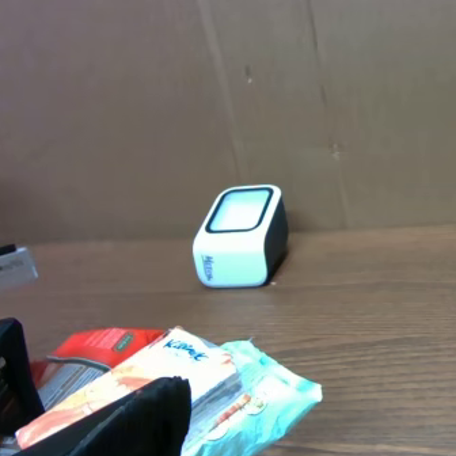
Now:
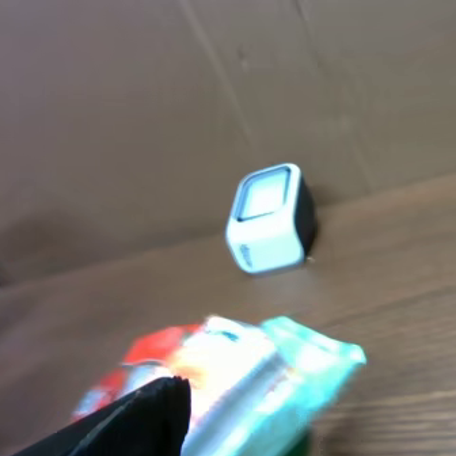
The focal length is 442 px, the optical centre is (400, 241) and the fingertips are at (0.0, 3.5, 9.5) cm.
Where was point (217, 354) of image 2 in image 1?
[173, 368]
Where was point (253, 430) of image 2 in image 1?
out of view
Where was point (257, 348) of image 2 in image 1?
[217, 369]
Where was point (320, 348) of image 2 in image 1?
[281, 380]
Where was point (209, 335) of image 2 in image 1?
[169, 347]
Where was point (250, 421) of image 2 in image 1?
[197, 447]
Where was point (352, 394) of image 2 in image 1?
[295, 433]
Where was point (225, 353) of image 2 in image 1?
[183, 369]
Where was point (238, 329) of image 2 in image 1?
[200, 346]
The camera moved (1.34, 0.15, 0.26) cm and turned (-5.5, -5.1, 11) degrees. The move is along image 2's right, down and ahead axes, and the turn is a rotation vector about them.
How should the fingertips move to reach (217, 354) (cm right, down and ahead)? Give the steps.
In image 1: (173, 368)
Lens distortion: small
Without the rotation = (173, 368) rotated by (5.5, 5.1, -11) degrees = (248, 354)
Parallax in x = 248 - 217 = 31 px
Pixels from centre = 248 - 400 = -152 px
Depth = (focal length * move right - pixels from centre * move ahead) / parallax = (442 * 1.34 - (-152) * 0.26) / 31 = (592.28 - (-39.52)) / 31 = 631.8 / 31 = 20.4 cm
Right of the camera = (x - centre x) * depth / focal length = (217 - 400) * 20.4 / 442 = -8.4 cm
Down from the camera = (y - centre y) * depth / focal length = (354 - 241) * 20.4 / 442 = 5.2 cm
From the fingertips = (right, down, depth) - fingertips = (-8.4, 5.2, 20.4) - (0.0, 3.5, 9.5) = (-8.4, 1.7, 10.9) cm
If I closed now, would that point be between the fingertips? no
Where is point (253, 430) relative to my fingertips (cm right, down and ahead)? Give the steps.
In image 1: out of view, so can't triangulate
Estimated depth: about 19.1 cm
Right of the camera = (x - centre x) * depth / focal length = (253 - 400) * 19.1 / 442 = -6.4 cm
Down from the camera = (y - centre y) * depth / focal length = (430 - 241) * 19.1 / 442 = 8.2 cm
From the fingertips = (right, down, depth) - fingertips = (-6.4, 8.2, 19.1) - (0.0, 3.5, 9.5) = (-6.4, 4.7, 9.6) cm
If I closed now, would that point be between the fingertips? no
